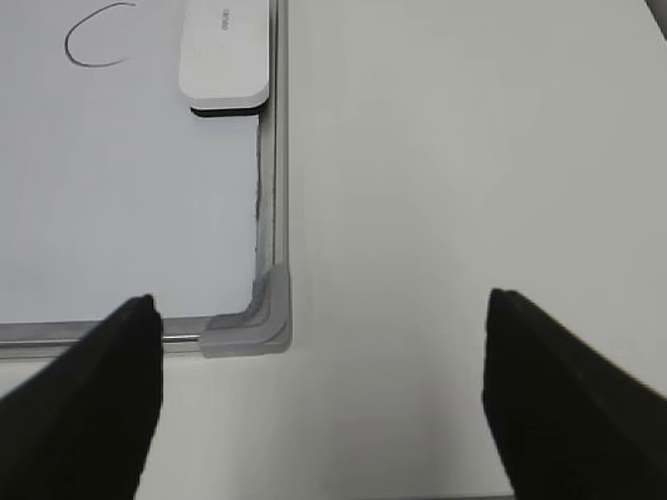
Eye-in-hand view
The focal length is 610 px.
| sensor-to-spot at <626, 341> distance | 33 centimetres |
| further back: the spot at <84, 457> or the spot at <382, 97> | The spot at <382, 97> |
| the spot at <35, 108> to the spot at <278, 416> straight line | 28 centimetres |
